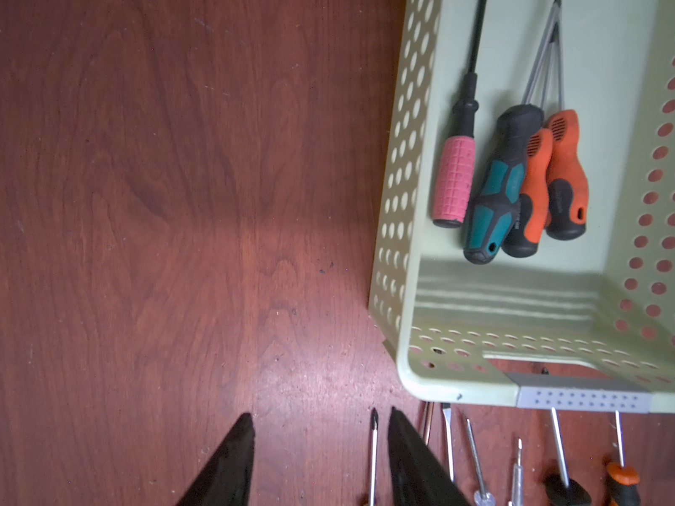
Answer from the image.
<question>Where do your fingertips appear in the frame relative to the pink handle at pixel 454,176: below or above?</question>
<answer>Below.</answer>
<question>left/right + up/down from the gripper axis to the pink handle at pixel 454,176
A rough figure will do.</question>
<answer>0.09 m right / 0.05 m up.</answer>
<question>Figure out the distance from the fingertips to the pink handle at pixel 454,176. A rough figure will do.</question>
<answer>Around 0.16 m.</answer>
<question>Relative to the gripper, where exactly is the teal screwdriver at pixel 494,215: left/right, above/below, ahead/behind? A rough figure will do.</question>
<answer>0.11 m right / 0.03 m up / 0.12 m forward.</answer>
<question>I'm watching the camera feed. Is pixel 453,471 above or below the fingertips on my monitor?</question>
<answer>Below.</answer>
